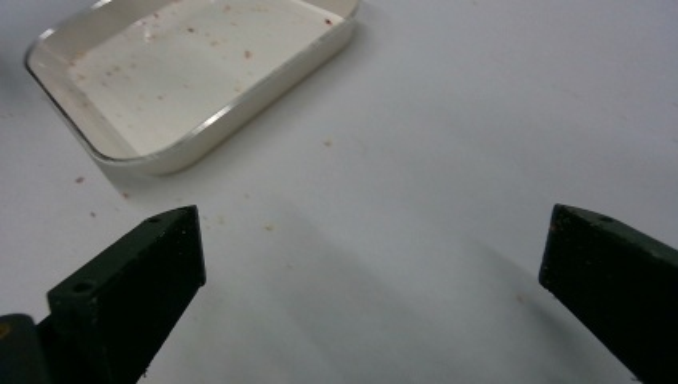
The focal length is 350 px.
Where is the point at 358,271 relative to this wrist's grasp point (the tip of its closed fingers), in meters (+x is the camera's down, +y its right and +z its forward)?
(0.020, -0.002, 0.004)

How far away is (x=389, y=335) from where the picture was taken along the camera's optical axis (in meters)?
0.104

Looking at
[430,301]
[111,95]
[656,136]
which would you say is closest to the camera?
[430,301]

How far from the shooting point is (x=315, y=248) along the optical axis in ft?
0.406

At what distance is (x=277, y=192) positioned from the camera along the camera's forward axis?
140 mm

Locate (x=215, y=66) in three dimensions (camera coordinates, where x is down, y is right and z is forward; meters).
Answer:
(-0.067, -0.066, 0.187)

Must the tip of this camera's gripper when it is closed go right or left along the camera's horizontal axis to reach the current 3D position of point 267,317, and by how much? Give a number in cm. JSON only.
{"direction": "left", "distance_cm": 3.2}

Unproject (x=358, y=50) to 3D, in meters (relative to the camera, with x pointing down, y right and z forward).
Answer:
(-0.074, 0.011, 0.182)

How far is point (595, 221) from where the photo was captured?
7.2 centimetres

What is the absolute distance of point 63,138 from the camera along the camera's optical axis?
0.582 ft

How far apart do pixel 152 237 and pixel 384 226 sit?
0.250 ft

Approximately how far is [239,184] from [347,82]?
0.238 feet

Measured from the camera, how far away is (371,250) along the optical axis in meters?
0.120

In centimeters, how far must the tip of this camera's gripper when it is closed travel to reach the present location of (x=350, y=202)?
2.0

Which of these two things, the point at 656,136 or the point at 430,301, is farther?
the point at 656,136

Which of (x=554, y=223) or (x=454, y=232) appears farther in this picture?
(x=454, y=232)

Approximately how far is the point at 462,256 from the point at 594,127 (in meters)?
0.078

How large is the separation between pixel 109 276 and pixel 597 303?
3.70 inches

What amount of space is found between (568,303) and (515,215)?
1.80 inches

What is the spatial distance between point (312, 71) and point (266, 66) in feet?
0.087

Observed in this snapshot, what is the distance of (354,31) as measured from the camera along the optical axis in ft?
0.630

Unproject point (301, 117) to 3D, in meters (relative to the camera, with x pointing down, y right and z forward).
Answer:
(-0.034, -0.017, 0.161)

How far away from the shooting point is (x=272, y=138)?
15.6cm

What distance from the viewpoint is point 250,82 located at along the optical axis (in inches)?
6.87

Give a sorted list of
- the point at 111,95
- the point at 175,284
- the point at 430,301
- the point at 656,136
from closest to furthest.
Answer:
1. the point at 175,284
2. the point at 430,301
3. the point at 656,136
4. the point at 111,95

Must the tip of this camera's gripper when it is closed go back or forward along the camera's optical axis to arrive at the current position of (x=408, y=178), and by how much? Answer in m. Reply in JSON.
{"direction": "forward", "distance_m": 0.022}

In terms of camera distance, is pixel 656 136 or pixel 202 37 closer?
pixel 656 136
